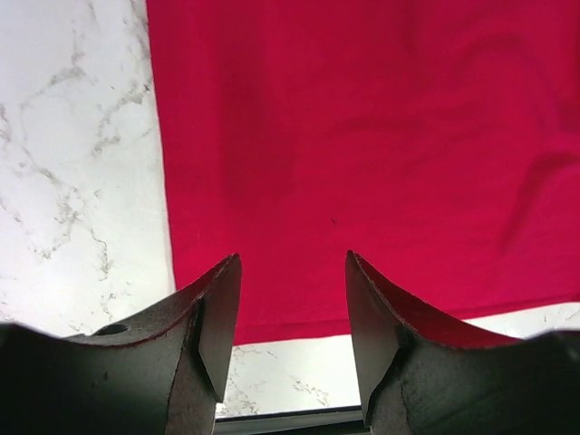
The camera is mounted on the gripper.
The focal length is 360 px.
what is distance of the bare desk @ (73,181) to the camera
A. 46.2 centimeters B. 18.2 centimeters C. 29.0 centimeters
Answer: B
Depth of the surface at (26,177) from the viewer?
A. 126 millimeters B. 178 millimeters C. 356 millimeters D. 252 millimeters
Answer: B
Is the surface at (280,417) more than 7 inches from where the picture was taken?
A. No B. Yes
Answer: B
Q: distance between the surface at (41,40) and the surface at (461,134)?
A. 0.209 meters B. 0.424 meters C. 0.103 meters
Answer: A
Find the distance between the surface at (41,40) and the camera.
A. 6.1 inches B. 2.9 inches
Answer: A
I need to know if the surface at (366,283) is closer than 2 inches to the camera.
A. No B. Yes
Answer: A
